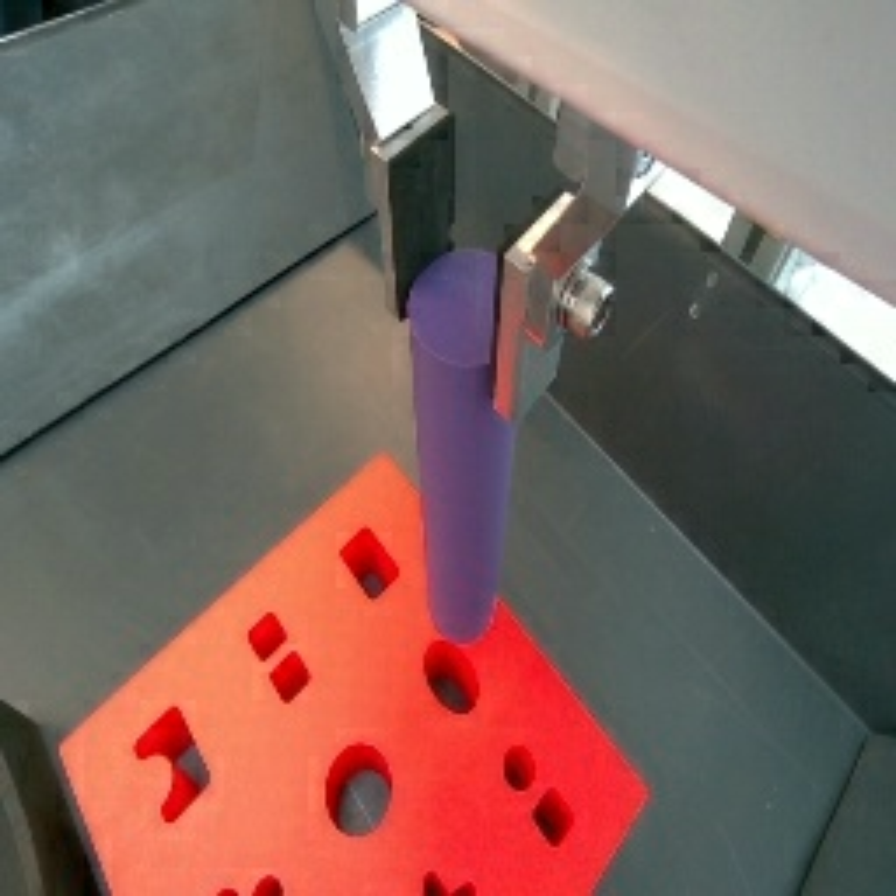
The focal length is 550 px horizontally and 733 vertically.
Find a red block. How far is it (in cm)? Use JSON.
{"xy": [222, 768], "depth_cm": 29.3}
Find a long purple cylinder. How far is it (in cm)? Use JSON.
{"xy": [463, 449], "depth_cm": 16.8}
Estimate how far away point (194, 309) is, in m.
0.494
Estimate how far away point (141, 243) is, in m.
0.470
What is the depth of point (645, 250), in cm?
35.9
